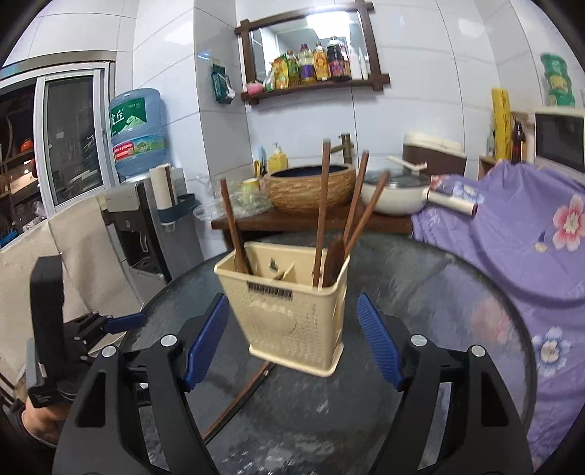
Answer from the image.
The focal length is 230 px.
> what's the gap in depth from the holder @ (292, 314) to pixel (283, 97)
Answer in inches. Just the number.
32.1
> Relative to the camera, is pixel (366, 346) nearer than pixel (450, 133)? Return a boolean.
true
> Depth of pixel (370, 322) from the viewer (inches)? Just the number.
3.9
> From this vantage point, how far off is pixel (313, 228) (inches)? Just the number.
30.8
> Need depth of pixel (131, 237) from the camera. Answer in inches. Just the number.
34.7
> What's the z-distance of pixel (354, 400) from the camera (inches)? Just the number.
8.4
